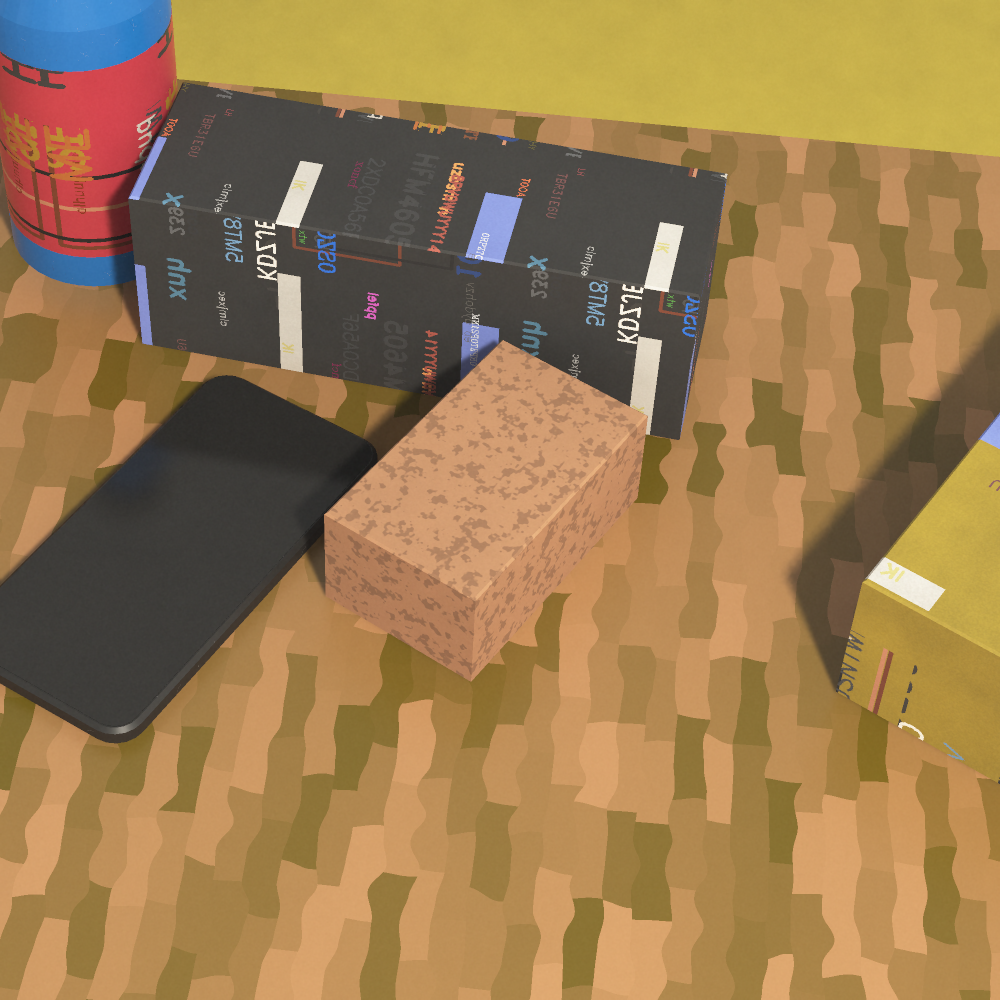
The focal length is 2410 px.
**Estimate how far from the lens the surface at (806, 841) is.
[a] 161 centimeters
[b] 341 centimeters
[c] 719 centimeters
[d] 77 centimeters**
d

**Tell me the distance from the camera to the box at pixel (419, 250).
[a] 83 centimeters
[b] 44 centimeters
[c] 157 centimeters
[d] 295 centimeters**
a

**What distance separates the phone at pixel (171, 556) from the box at pixel (419, 250)?
[a] 25 centimeters
[b] 7 centimeters
[c] 47 centimeters
[d] 14 centimeters**
d

**Range to the phone at pixel (171, 556)?
[a] 39 centimeters
[b] 82 centimeters
[c] 18 centimeters
[d] 8 centimeters**
b

**If you measured straight from the surface at (669, 408) to the surface at (710, 296) with a ruler, what would you get?
[a] 36 centimeters
[b] 8 centimeters
[c] 4 centimeters
[d] 17 centimeters**
b

**What's the z-distance of the surface at (138, 262) from the camera?
[a] 56 centimeters
[b] 87 centimeters
[c] 135 centimeters
[d] 36 centimeters**
b

**I need to know which is nearer the camera, the surface at (801, 208) or the surface at (477, 646).
[a] the surface at (801, 208)
[b] the surface at (477, 646)**
b

**Tell me the distance from the viewpoint to the surface at (710, 296).
[a] 58 centimeters
[b] 93 centimeters**
b

